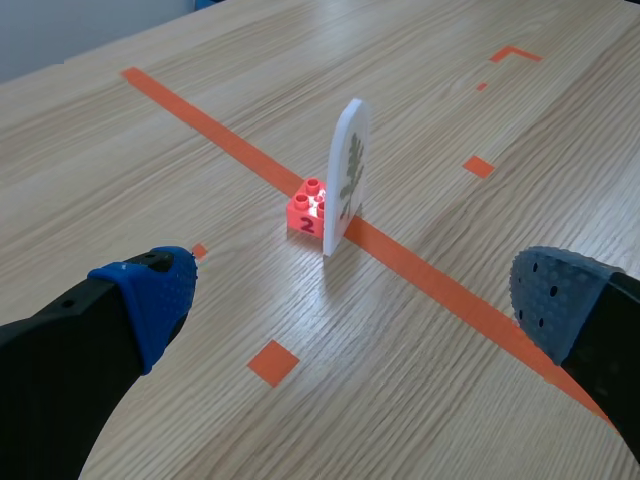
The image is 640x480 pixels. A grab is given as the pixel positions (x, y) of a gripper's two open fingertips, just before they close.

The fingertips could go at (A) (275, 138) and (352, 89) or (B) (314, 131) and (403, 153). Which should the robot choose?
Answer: B

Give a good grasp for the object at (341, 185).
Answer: [[325, 147], [374, 162]]

